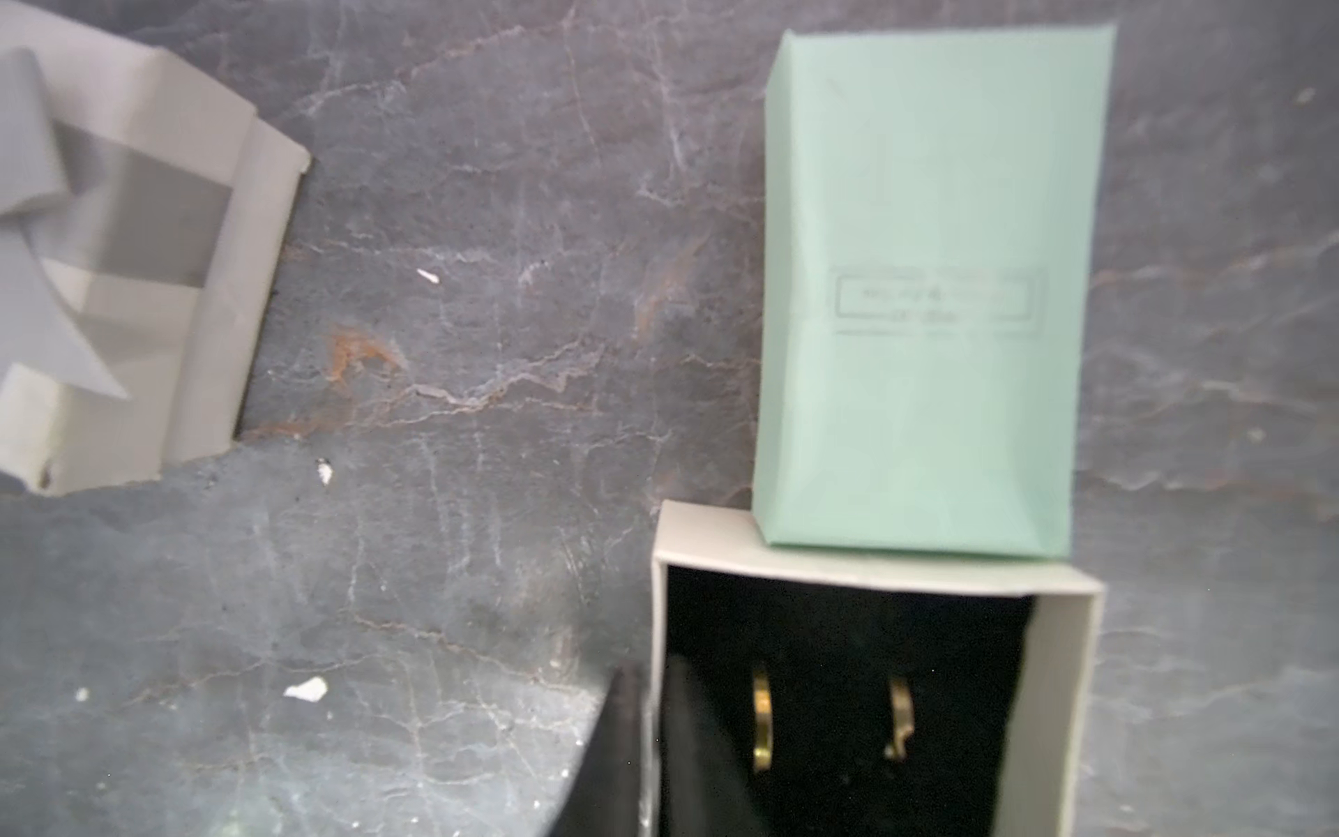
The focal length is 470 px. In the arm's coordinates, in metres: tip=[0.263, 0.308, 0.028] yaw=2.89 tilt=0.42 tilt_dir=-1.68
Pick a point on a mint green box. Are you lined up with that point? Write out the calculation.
Mint green box: pixel (936, 134)
Where the gripper would land: (664, 636)
Gap right in the picture ≈ 0.045 m
Gap up in the picture ≈ 0.094 m
Picture right, in the arm's axes = (cos(yaw), sin(yaw)) = (cos(2.89), sin(2.89)) = (-0.969, 0.249)
Picture up, in the arm's axes = (-sin(yaw), cos(yaw)) = (-0.249, -0.969)
Move = gap right · picture right + gap up · picture up = 0.045 · (-0.969, 0.249) + 0.094 · (-0.249, -0.969) = (-0.067, -0.080) m
Goal = tip + move = (0.263, 0.308) + (-0.067, -0.080) = (0.196, 0.228) m
Length of the move = √((-0.067)² + (-0.080)²) = 0.104 m
Lined up (within 0.02 m)? 0.104 ≥ 0.02, so no
